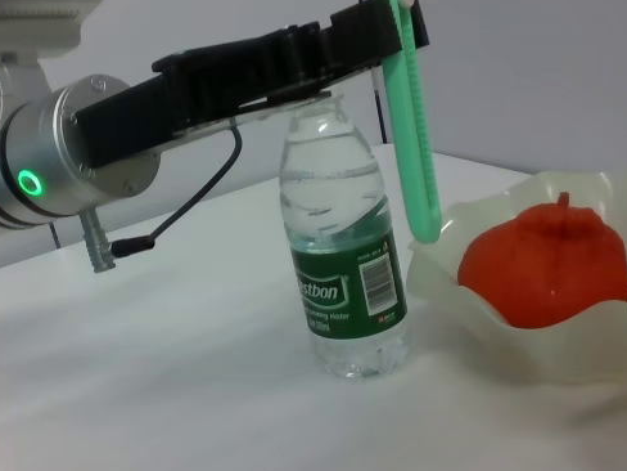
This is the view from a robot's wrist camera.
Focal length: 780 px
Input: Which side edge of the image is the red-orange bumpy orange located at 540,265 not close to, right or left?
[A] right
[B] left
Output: [B]
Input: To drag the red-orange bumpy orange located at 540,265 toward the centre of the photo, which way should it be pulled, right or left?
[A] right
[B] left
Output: [B]
